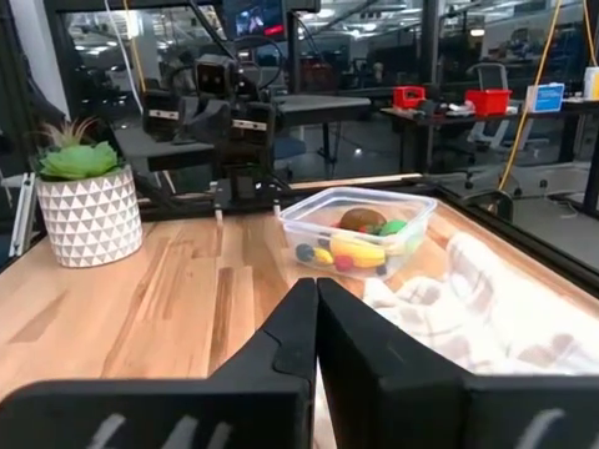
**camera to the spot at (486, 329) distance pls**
34.5cm.

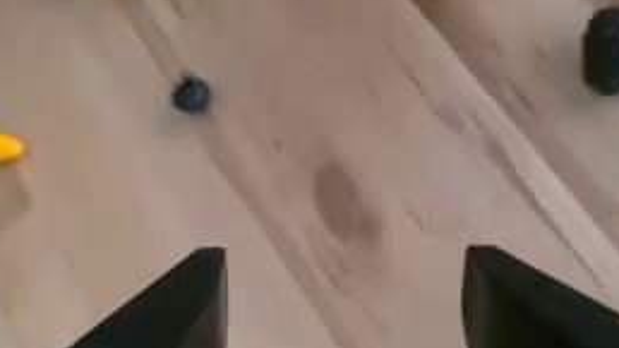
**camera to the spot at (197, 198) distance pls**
30.7cm.

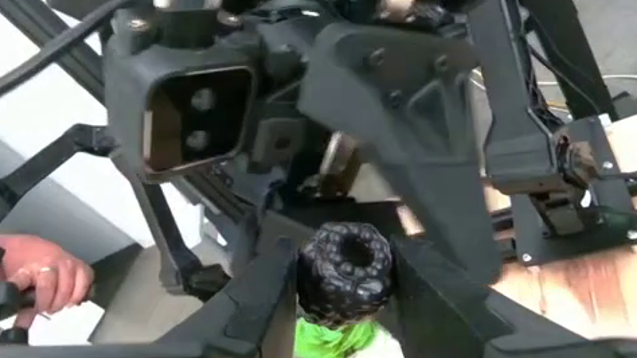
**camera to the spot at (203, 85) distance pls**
12.7cm.

